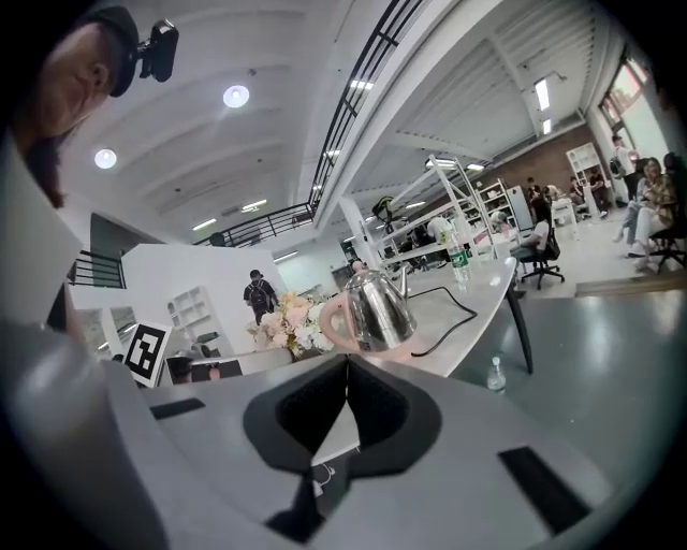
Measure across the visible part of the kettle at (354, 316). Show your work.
Real span: about 20.2 cm
Edge pixels: (319, 320), (409, 311)
Span in pixels = sqrt((409 - 319)^2 + (320 - 311)^2) = 90 px
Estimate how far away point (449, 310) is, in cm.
40.5
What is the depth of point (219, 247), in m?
3.068
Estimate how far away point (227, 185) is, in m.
4.896
